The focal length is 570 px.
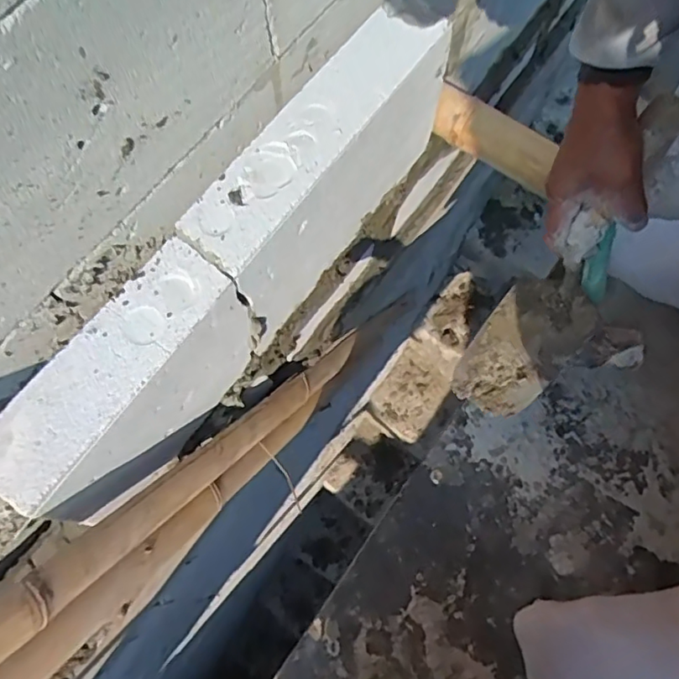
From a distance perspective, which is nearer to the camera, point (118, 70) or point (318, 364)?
point (118, 70)

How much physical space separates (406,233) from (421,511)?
0.494 metres

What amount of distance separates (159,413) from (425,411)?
1340mm

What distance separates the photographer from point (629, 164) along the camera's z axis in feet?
1.431

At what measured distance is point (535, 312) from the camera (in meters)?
0.525

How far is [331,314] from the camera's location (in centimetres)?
81.9

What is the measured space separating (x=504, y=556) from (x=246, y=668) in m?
2.069

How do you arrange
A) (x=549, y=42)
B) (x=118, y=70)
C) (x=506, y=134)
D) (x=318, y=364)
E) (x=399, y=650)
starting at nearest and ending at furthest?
1. (x=118, y=70)
2. (x=399, y=650)
3. (x=506, y=134)
4. (x=318, y=364)
5. (x=549, y=42)

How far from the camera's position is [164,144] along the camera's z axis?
0.509 m

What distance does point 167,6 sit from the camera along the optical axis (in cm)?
42.0

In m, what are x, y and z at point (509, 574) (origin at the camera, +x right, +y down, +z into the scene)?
(0.150, 0.207, 0.498)

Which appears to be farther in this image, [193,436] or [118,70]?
[193,436]

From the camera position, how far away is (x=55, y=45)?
0.373 meters

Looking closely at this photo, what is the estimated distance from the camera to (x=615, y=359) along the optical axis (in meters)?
0.521

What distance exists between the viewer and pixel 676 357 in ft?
1.831

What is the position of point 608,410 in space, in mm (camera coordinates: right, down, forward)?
(259, 68, 547)

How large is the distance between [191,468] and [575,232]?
0.416 metres

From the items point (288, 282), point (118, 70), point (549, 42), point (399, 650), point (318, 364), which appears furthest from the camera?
point (549, 42)

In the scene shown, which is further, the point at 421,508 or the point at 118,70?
the point at 421,508

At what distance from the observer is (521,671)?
470 mm

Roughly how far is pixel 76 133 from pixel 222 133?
0.177 metres

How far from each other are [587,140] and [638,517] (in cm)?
33.4

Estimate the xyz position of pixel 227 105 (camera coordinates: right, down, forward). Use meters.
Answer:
(-0.108, -0.225, 0.552)
